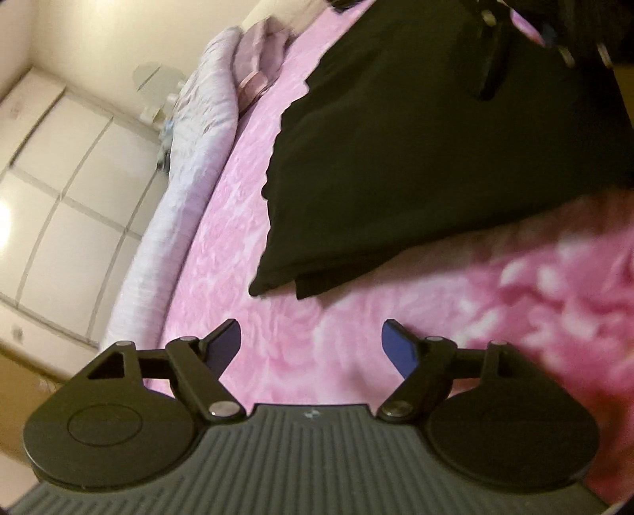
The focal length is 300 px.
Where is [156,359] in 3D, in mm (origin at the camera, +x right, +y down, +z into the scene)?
(-51, 33, 82)

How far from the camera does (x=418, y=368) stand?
79mm

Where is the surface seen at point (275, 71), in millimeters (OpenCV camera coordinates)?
(-154, -725, 1001)

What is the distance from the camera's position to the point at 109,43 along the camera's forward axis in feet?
4.589

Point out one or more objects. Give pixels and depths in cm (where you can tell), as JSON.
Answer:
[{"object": "pink flower-patterned bedspread", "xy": [246, 214], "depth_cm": 48.8}, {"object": "rolled pale quilted duvet", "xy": [197, 158], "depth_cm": 84.8}, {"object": "folded black cloth garment", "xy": [416, 150]}]

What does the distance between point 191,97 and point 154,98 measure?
120.3cm

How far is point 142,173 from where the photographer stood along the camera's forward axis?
6.811 ft

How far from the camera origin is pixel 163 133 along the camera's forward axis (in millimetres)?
1971

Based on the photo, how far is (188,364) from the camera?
8.0 cm

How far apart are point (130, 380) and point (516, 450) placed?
96 mm

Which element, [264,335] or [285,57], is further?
[285,57]

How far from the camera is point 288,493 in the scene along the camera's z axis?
3.9 centimetres

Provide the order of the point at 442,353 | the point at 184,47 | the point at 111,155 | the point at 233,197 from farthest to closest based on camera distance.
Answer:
the point at 111,155 → the point at 184,47 → the point at 233,197 → the point at 442,353

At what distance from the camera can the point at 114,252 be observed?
185.4 centimetres

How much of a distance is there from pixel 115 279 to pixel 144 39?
5.732 feet

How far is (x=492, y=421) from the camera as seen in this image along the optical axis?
2.02 inches

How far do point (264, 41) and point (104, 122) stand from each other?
1.825 m

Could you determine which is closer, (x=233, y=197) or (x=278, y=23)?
(x=233, y=197)
